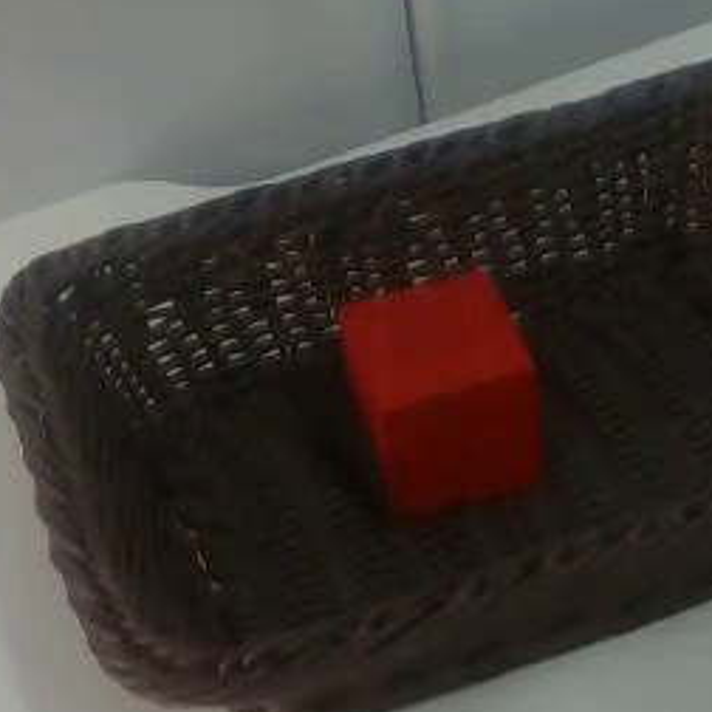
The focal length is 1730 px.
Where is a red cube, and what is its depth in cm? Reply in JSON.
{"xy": [433, 348], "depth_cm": 51.8}
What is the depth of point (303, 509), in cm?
55.1
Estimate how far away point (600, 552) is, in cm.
46.9
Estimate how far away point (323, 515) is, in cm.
54.9
